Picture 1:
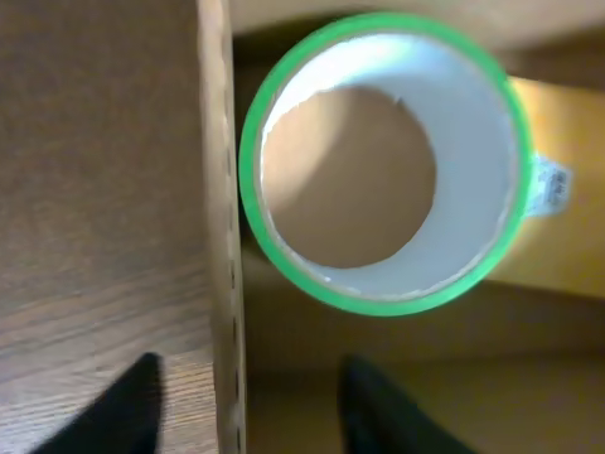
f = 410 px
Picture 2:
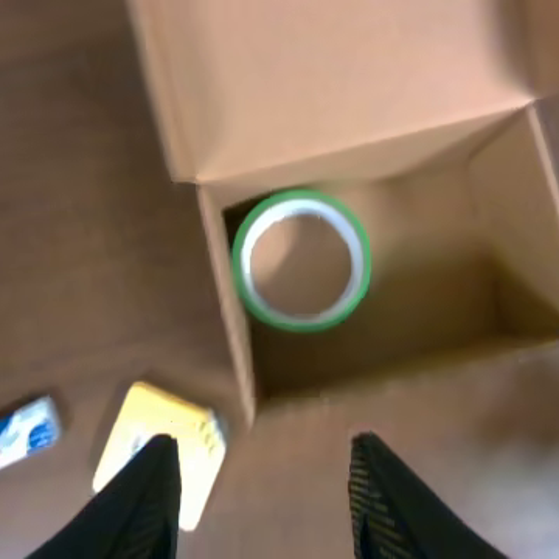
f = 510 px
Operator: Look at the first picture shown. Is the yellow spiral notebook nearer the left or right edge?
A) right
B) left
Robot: A
